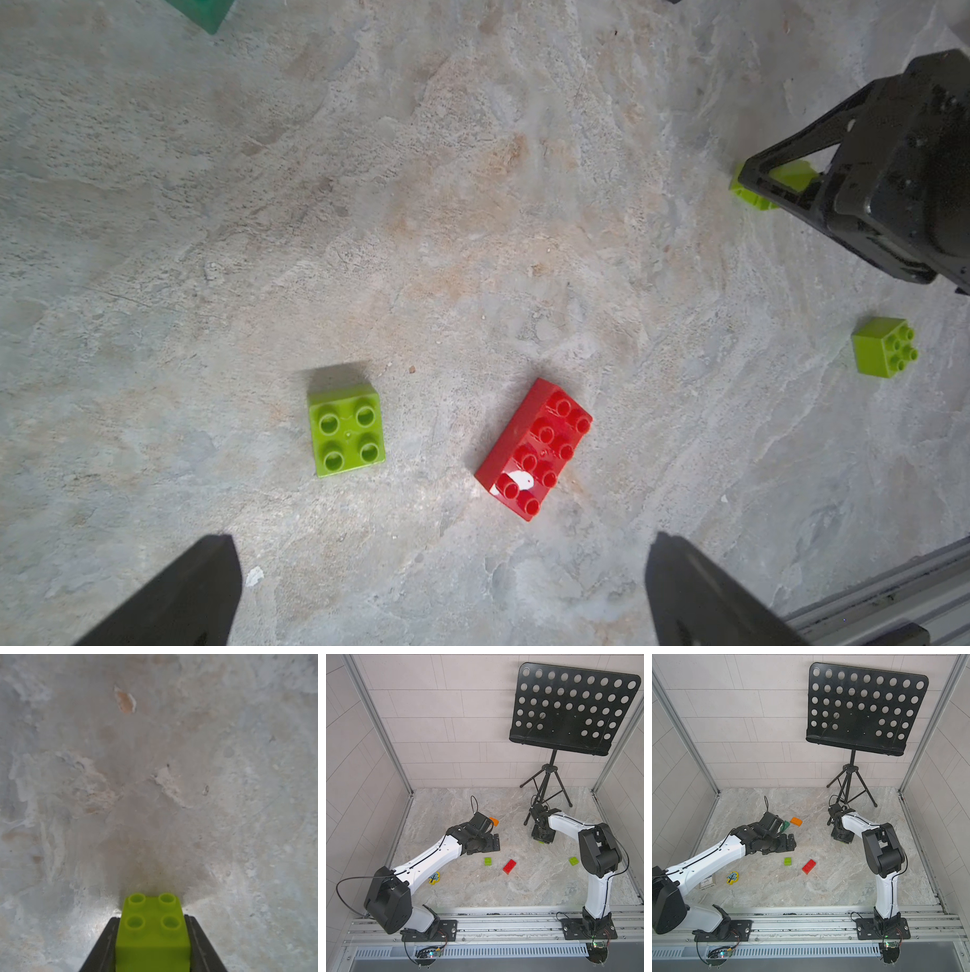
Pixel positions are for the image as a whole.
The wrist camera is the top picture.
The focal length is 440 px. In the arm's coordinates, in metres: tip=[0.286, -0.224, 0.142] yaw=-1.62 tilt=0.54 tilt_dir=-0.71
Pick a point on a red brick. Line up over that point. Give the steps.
Red brick: at (533, 446)
Spot straight below the gripper: (360, 412)
Error right in the image ~ 0.089 m
Error up in the image ~ -0.027 m
Image right, in the arm's axes = (cos(yaw), sin(yaw)) = (cos(-1.62), sin(-1.62)) = (-0.049, -0.999)
Image up, in the arm's axes = (-sin(yaw), cos(yaw)) = (0.999, -0.049)
Move = error right * image right + error up * image up = 0.089 * (-0.049, -0.999) + (-0.027) * (0.999, -0.049) = (-0.031, -0.088) m
Goal = tip + move = (0.286, -0.224) + (-0.031, -0.088) = (0.255, -0.312) m
Distance to move = sqrt((-0.031)**2 + (-0.088)**2) = 0.093 m
Already lined up (within 0.02 m)? 0.093 >= 0.02, so no
